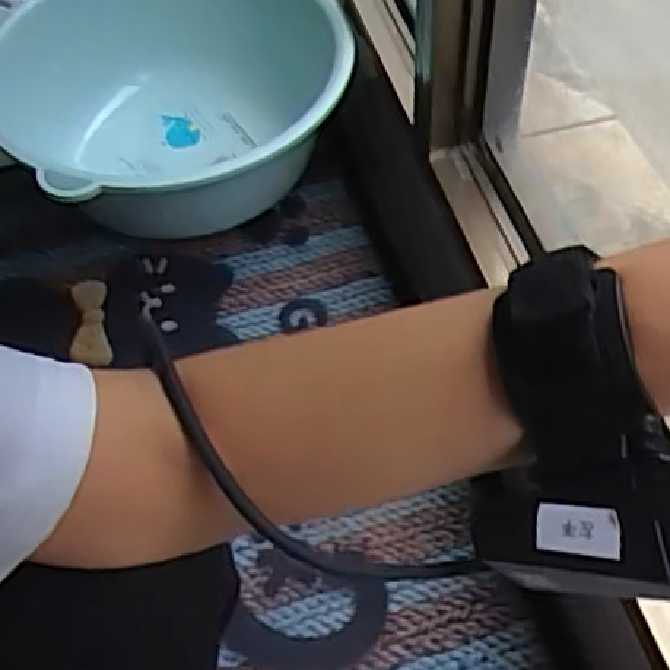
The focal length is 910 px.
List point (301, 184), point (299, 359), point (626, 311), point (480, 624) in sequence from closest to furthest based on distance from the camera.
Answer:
point (626, 311) < point (299, 359) < point (480, 624) < point (301, 184)

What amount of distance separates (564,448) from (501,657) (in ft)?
1.446

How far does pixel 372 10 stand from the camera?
0.892 m

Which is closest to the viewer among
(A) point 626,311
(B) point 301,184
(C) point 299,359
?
(A) point 626,311

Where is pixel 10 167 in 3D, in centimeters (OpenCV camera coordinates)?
(-32.9, -17.1, 93.1)

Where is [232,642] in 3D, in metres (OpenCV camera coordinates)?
(-0.074, 0.222, 0.669)

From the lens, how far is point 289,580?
0.691 meters

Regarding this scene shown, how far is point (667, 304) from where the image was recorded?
0.755ft

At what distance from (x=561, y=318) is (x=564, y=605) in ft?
1.618

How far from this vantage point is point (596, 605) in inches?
25.98

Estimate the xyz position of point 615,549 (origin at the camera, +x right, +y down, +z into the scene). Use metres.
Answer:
(0.072, 0.055, 0.234)

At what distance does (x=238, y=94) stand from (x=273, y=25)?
82 mm

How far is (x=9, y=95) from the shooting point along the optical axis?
923 mm

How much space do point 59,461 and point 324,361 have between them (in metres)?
0.085

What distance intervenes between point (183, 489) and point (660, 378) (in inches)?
5.86

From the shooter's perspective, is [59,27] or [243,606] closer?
[243,606]

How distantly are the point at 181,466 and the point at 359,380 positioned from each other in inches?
2.46

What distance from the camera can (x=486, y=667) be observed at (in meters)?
0.652

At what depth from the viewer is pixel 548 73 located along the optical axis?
31.11 inches

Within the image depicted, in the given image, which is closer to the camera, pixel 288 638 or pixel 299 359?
pixel 299 359

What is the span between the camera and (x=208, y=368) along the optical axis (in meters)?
0.305

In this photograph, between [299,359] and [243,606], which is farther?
[243,606]

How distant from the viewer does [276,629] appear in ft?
2.220
